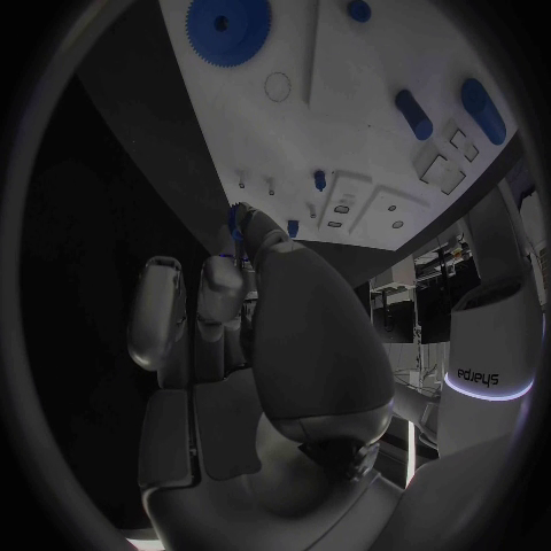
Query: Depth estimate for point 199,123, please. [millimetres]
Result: Around 128 millimetres
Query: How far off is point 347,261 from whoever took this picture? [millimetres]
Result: Around 402 millimetres
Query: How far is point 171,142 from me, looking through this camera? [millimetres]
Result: Around 143 millimetres
